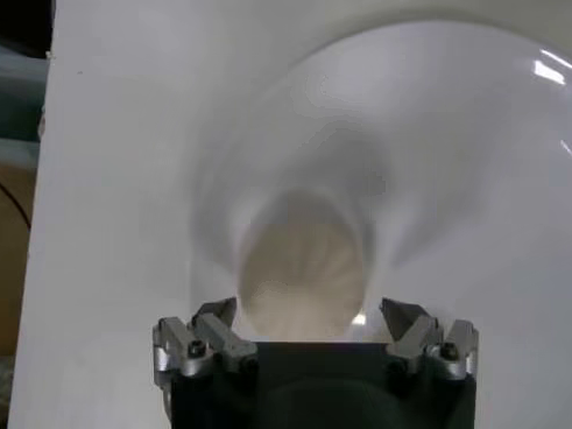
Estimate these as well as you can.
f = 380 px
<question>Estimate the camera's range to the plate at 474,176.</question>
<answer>10 in</answer>
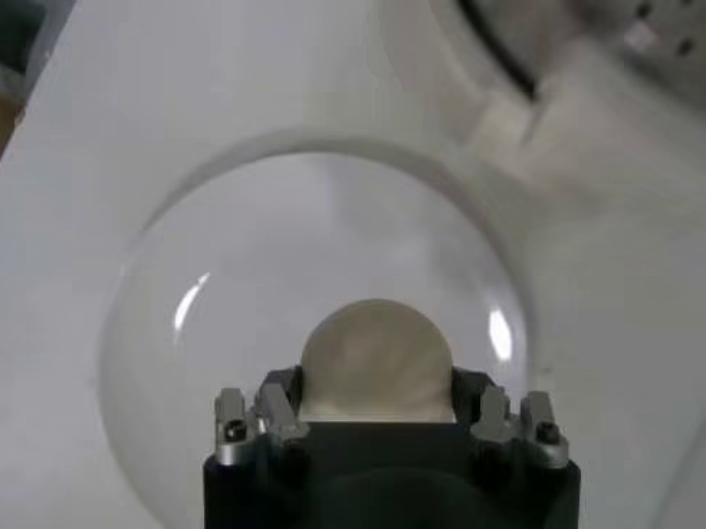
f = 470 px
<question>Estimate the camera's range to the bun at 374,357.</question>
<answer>8 in</answer>
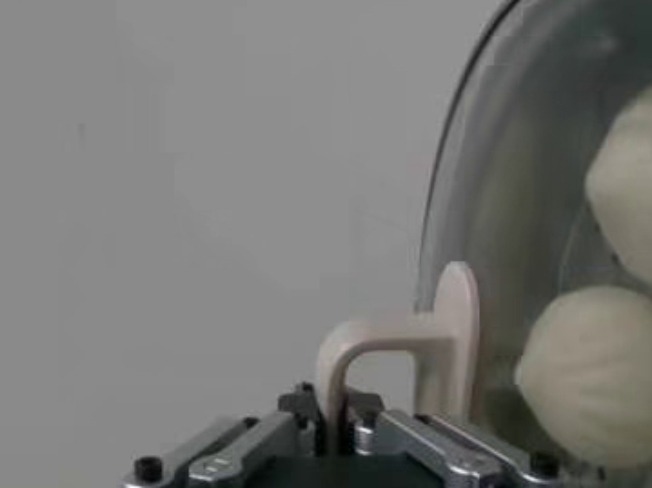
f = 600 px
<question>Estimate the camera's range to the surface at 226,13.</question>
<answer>18 in</answer>
